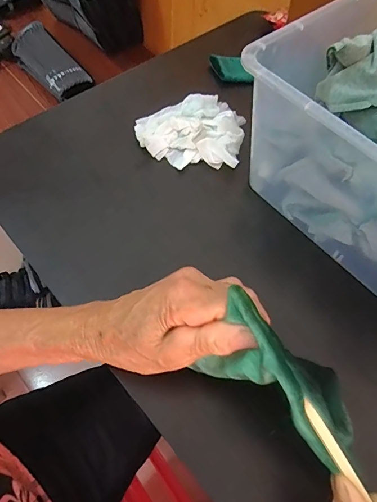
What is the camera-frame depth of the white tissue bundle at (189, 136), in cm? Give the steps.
Edge pixels: (134, 132), (244, 132)
True size across the line of sight ≈ 12.2 cm
Size in the image = 244 − 134 = 110 px
Focal length ≈ 370 px
Depth = focal length × true size / size in the image = 370 × 12.2 / 110 = 41.0 cm
